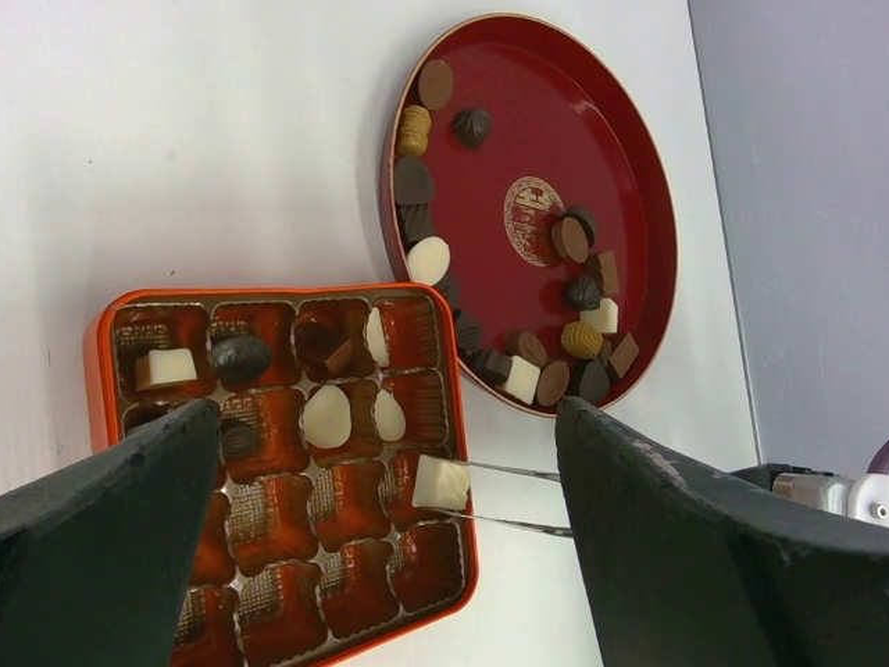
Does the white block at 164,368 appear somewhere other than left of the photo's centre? no
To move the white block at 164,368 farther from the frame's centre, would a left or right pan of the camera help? right
